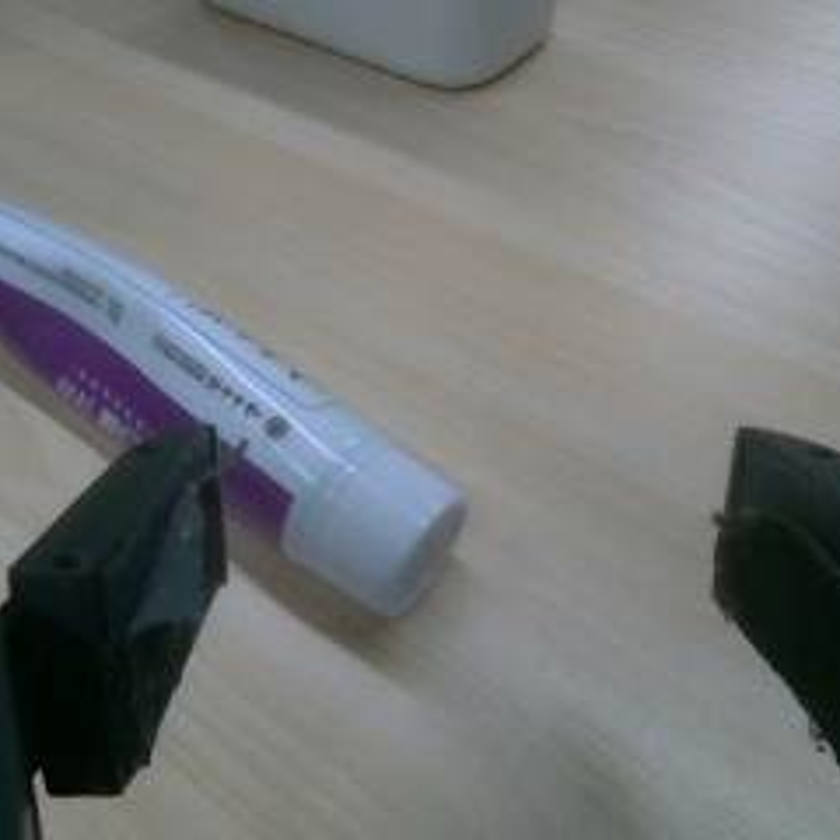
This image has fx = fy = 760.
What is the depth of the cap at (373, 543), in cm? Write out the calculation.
True size ≈ 2.5 cm
Endpoints: (347, 585), (423, 468)
Size in pixels = √((423 - 347)² + (585 - 468)²) = 140 px
Distance = focal length × true size / size in pixels = 760 × 2.5 / 140 = 13.6 cm
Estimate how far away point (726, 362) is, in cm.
19.0
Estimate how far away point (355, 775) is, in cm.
13.4
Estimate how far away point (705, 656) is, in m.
0.146
